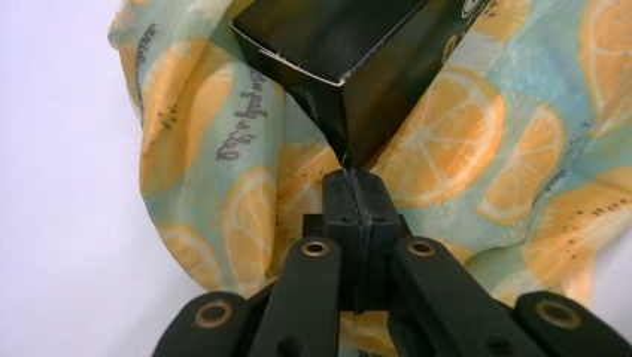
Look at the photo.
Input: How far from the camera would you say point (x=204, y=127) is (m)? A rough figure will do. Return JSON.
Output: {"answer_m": 0.08}
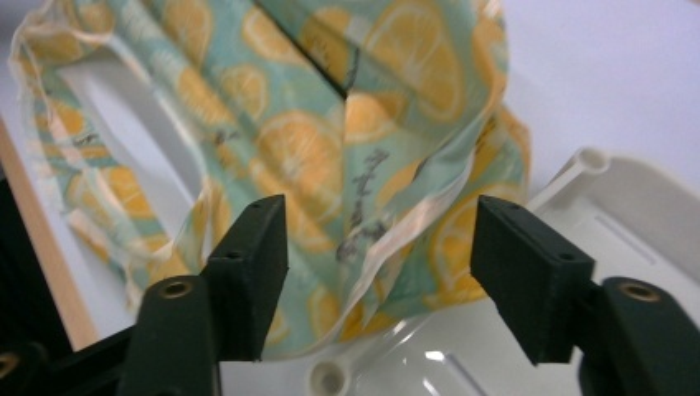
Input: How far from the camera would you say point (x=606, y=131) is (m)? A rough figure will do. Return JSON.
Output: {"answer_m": 0.23}
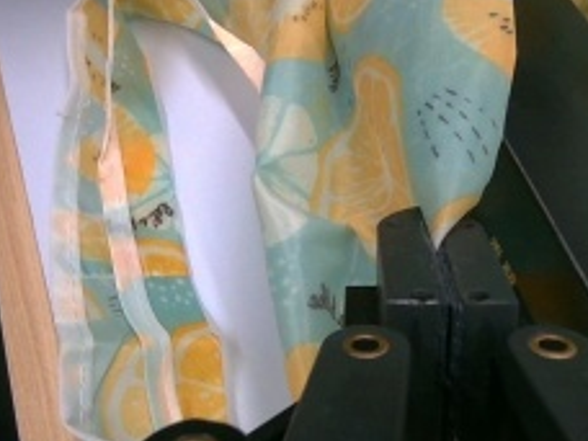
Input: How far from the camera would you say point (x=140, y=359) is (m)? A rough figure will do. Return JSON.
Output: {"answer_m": 0.16}
